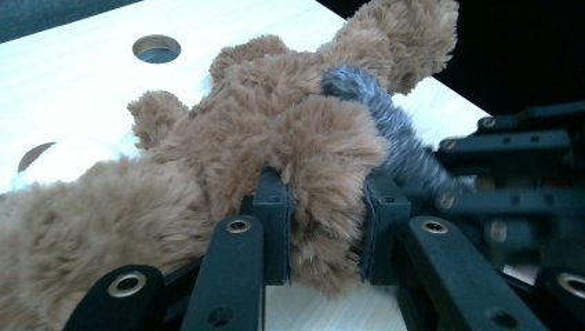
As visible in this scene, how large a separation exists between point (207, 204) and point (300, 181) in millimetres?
34

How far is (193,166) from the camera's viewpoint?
11.1cm

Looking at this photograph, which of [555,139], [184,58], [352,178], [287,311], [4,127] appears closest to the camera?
[352,178]

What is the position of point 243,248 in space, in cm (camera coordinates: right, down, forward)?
(-1.1, 1.8, 6.4)

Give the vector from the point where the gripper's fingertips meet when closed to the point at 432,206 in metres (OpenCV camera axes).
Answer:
(0.051, 0.010, 0.016)

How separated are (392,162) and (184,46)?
0.296m

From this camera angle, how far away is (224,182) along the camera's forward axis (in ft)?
0.335

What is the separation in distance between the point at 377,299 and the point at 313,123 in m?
0.189

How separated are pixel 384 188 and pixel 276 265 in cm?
3.7

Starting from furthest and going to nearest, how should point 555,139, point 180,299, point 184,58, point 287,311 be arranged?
point 184,58 → point 287,311 → point 555,139 → point 180,299

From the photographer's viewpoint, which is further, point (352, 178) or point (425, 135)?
point (425, 135)

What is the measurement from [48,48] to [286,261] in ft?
1.169

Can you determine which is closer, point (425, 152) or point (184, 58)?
point (425, 152)

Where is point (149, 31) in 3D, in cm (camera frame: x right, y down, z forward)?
(-16.4, -15.5, 34.2)

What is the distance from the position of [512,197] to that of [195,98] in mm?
276

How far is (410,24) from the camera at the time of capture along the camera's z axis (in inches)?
6.45

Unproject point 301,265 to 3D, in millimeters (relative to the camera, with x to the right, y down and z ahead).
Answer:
(3, 29, 88)

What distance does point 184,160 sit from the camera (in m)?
0.113

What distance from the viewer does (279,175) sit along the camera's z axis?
0.094 m

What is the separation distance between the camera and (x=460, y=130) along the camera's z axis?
356 mm

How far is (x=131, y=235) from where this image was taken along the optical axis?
8.7 cm

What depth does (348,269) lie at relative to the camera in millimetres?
86

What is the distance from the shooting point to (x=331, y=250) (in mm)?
85

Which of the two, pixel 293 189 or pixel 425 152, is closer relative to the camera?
pixel 293 189

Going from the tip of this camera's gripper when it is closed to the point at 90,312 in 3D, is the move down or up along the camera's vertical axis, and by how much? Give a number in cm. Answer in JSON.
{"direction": "down", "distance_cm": 1.7}

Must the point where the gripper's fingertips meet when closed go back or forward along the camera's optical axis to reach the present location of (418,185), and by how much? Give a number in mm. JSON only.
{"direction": "forward", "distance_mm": 22}

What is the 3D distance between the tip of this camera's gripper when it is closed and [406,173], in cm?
4.9
